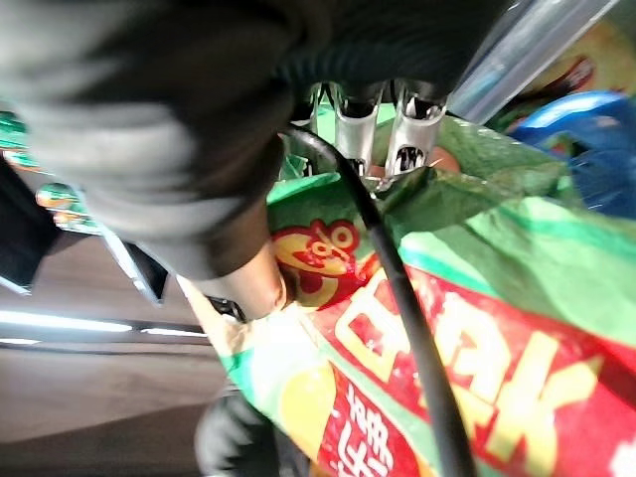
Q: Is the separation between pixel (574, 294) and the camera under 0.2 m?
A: yes
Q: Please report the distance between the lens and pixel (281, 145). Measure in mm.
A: Somewhere near 74 mm.
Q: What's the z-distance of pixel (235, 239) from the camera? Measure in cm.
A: Looks like 8.0 cm.
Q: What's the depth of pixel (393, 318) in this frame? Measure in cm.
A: Depth: 9.5 cm.
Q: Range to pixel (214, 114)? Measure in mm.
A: Looks like 53 mm.
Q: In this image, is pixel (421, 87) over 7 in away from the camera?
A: no
